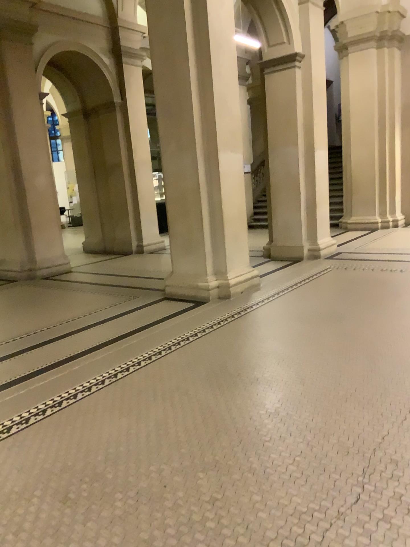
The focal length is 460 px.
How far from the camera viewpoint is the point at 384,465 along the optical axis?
2146 millimetres

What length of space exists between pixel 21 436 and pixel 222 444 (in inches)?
47.9

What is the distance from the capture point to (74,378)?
11.5 ft

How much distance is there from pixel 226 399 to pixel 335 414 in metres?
0.69

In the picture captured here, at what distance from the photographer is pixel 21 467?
2379 millimetres

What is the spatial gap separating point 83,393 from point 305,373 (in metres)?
1.58

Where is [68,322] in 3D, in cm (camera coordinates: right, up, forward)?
(-149, -60, 498)

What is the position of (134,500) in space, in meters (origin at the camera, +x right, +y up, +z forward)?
(-0.32, -1.06, 2.07)

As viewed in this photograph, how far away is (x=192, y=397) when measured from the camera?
3.02 m

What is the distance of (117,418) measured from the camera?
9.25 feet

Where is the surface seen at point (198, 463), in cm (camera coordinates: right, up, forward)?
(-3, -99, 229)

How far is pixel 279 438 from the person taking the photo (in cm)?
245

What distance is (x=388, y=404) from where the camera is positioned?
2707 millimetres

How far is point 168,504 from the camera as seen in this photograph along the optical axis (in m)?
2.02

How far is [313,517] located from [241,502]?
313mm

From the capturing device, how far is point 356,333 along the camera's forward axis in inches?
155
